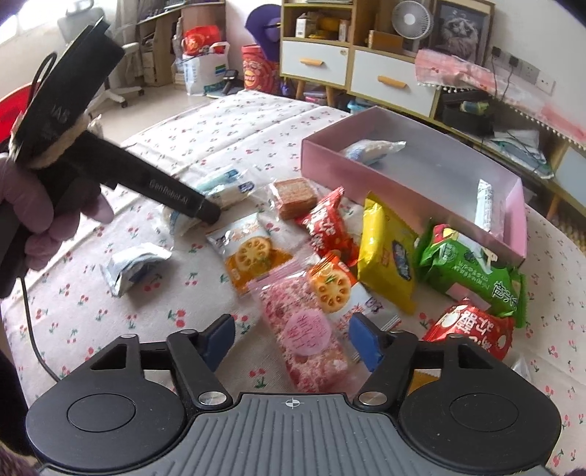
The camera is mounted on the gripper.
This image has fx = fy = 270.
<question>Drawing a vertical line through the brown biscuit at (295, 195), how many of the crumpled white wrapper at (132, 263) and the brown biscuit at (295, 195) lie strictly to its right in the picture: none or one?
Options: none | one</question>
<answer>none</answer>
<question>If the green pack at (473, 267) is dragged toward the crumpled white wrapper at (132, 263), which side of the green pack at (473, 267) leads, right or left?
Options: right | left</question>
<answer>left</answer>
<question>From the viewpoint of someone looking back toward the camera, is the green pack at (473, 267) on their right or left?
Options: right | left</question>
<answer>left</answer>
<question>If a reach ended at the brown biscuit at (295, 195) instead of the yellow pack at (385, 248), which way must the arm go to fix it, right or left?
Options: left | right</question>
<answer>right</answer>
